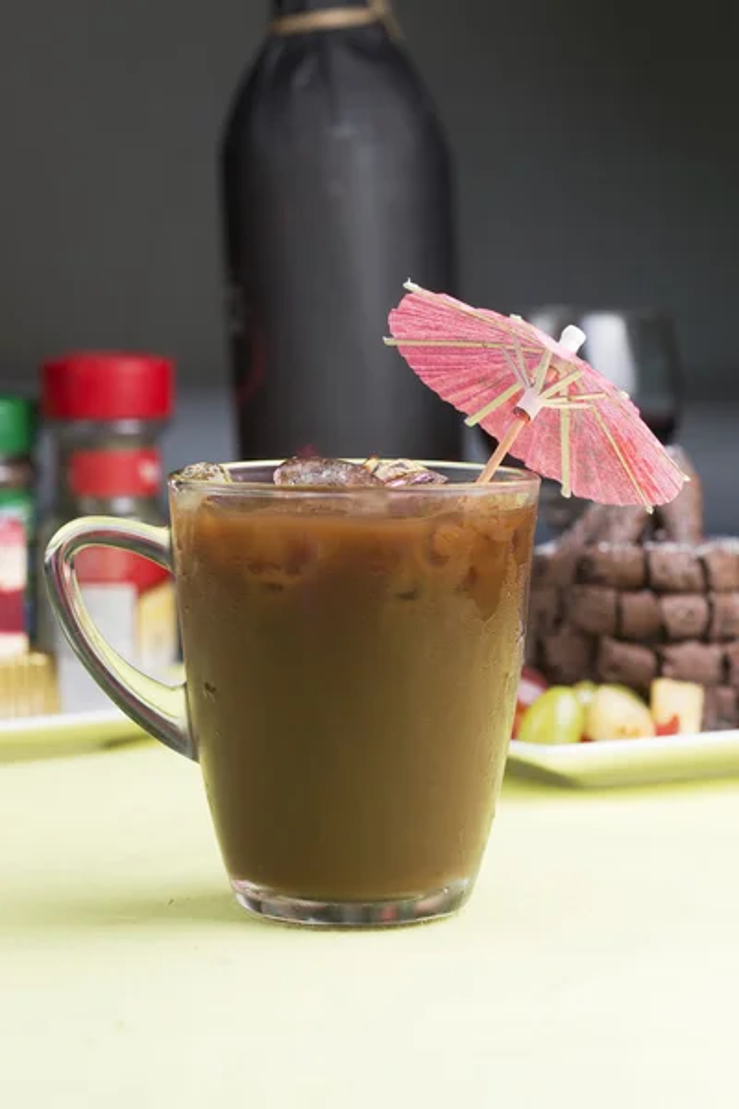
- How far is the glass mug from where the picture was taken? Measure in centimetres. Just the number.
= 56.2
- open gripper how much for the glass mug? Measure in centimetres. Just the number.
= 7.9
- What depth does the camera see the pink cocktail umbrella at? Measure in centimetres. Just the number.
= 56.8
